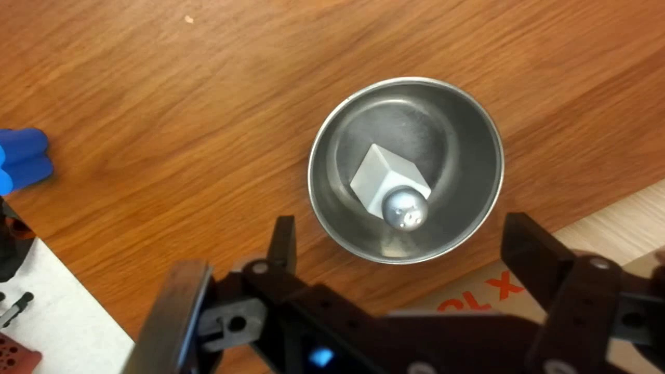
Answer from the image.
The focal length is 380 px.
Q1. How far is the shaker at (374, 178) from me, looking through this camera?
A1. The depth is 23.5 cm.

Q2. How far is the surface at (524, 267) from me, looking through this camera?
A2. The depth is 14.4 cm.

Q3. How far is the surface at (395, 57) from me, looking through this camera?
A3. The depth is 25.6 cm.

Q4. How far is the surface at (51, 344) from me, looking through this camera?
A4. The depth is 119.9 cm.

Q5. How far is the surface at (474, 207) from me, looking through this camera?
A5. The depth is 24.0 cm.

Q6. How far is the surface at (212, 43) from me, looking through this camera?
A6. The depth is 25.0 cm.

